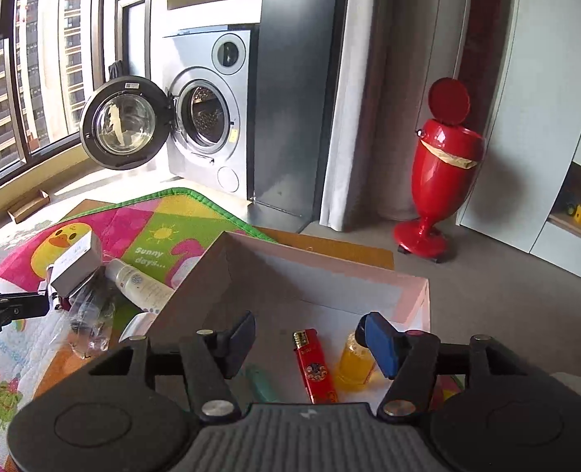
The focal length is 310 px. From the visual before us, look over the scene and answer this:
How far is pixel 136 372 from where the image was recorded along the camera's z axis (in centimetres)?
6.7

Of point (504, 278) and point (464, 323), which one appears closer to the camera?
point (464, 323)

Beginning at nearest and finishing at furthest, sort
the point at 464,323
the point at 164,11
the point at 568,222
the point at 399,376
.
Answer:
the point at 399,376 < the point at 464,323 < the point at 568,222 < the point at 164,11

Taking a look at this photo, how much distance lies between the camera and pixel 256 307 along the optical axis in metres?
0.302

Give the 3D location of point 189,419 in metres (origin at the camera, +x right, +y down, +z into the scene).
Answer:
(-0.021, 0.037, 0.052)

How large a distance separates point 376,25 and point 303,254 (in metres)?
0.982

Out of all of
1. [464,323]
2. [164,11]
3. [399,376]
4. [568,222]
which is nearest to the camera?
[399,376]

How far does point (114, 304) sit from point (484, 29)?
1.752m

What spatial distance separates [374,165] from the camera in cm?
132.7

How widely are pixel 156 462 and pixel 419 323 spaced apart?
0.240m

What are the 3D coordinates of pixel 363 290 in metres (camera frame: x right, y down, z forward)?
(0.068, 0.051, 0.279)

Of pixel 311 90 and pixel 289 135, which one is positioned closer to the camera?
pixel 311 90

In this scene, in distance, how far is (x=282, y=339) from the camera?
10.83 inches

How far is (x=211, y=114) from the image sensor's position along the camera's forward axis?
1.429 metres

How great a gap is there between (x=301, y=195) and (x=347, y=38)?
0.690 meters

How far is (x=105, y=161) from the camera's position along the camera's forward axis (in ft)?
4.557

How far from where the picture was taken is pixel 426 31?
0.913 meters

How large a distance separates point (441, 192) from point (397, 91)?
1.513 feet

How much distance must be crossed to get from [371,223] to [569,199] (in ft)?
3.823

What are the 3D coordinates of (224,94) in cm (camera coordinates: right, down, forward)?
(-30.0, -62.6, 124.4)

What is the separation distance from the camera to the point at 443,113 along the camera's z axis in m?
1.034

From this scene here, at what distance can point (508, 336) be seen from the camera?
90.0 centimetres

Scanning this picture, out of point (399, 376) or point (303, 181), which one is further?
point (303, 181)
